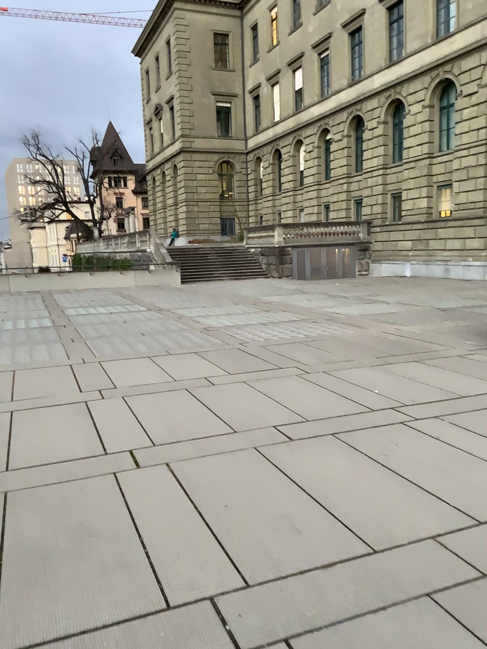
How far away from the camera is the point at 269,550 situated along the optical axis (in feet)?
9.63

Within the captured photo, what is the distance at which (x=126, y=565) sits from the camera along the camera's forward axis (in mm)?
2818

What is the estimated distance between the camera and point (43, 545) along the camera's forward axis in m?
3.03

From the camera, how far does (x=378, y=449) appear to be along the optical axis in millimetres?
4352

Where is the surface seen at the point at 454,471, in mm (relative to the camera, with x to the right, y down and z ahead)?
(1540, 1123, 3918)

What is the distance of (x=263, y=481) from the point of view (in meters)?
3.80

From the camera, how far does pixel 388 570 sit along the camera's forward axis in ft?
8.94

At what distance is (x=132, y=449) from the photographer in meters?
4.47

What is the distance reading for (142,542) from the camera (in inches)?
120

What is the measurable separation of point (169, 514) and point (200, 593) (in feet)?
2.73

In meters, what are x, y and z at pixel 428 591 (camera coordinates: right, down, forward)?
(0.89, 1.30, 2.56)

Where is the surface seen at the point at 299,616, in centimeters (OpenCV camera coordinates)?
(25, 133, 239)

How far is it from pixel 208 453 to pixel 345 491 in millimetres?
1200

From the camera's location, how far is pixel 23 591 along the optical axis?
2.62 m

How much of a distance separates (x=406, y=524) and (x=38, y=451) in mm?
2936
